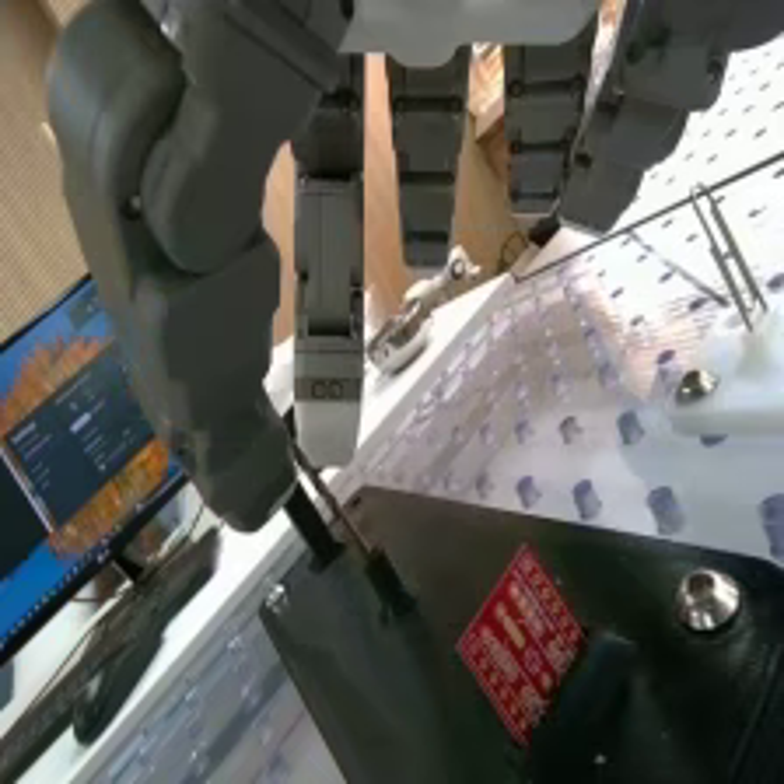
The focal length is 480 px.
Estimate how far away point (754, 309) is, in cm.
12.0
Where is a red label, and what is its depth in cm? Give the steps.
Pixel: (523, 638)
Opposite edges: (478, 613), (562, 670)
Span in pixels = sqrt((562 - 478)**2 + (670 - 613)**2) = 102 px
Physical span ~ 1.8 cm
Depth = focal length * physical span / span in pixels = 480 * 1.8 / 102 = 8.5 cm
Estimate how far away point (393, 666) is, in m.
0.12
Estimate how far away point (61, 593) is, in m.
0.78
